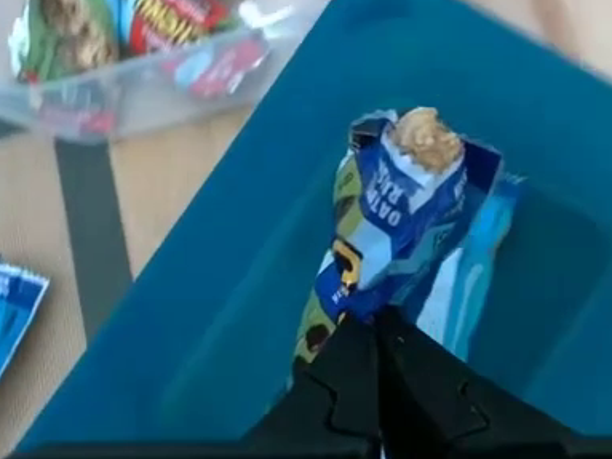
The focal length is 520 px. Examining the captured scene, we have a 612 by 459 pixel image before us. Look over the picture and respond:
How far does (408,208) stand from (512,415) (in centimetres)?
4.4

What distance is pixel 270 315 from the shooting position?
0.198 m

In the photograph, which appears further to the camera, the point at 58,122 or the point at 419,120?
the point at 58,122

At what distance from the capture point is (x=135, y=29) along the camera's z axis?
8.54 inches

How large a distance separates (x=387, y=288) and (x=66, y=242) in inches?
6.95

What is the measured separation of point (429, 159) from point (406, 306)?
0.032 m

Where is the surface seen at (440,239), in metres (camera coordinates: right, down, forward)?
(0.027, 0.002, 0.102)

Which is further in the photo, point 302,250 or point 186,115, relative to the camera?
point 186,115

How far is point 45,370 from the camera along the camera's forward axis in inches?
8.70

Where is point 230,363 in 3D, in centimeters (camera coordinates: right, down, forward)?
(-2.8, 5.1, 19.7)

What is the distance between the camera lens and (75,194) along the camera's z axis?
231 mm

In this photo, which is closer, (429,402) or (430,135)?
(429,402)

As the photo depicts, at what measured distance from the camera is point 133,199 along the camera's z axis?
0.225 metres

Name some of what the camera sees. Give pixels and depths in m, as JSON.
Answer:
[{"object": "blue-and-white granola bar", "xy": [409, 213], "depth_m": 0.095}]

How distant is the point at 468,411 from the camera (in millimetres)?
61

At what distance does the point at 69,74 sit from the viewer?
0.714 ft

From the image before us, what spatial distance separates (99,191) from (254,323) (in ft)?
0.307

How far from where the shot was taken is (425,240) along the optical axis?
9.9 centimetres
